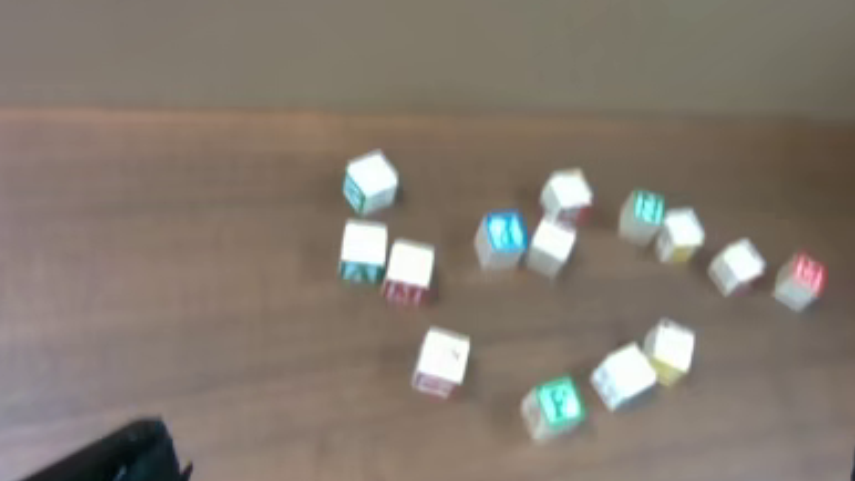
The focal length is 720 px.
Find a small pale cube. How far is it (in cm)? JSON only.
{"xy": [366, 233], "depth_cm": 51.7}
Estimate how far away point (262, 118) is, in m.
0.587
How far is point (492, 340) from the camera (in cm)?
53.1
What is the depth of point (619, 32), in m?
0.627
